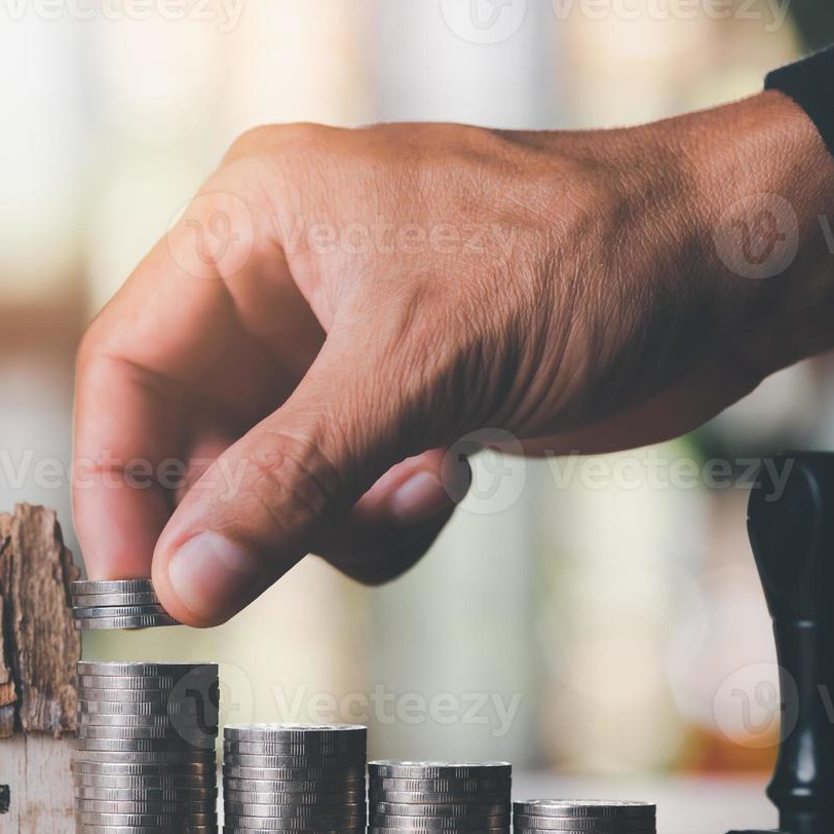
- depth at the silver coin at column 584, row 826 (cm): 41.4
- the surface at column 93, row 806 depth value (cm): 41.8
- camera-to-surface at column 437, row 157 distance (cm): 46.8
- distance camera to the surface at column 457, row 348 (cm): 43.7
